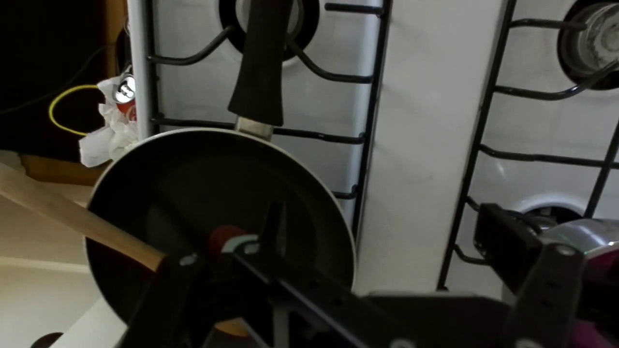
[INFO] the spot at pixel 124,105 vs the spot at pixel 572,77 closest: the spot at pixel 572,77
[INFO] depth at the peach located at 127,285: not in this picture
[INFO] distance from camera to the grate located at 481,121: 14.1 inches
[INFO] pixel of the pan: 183,169
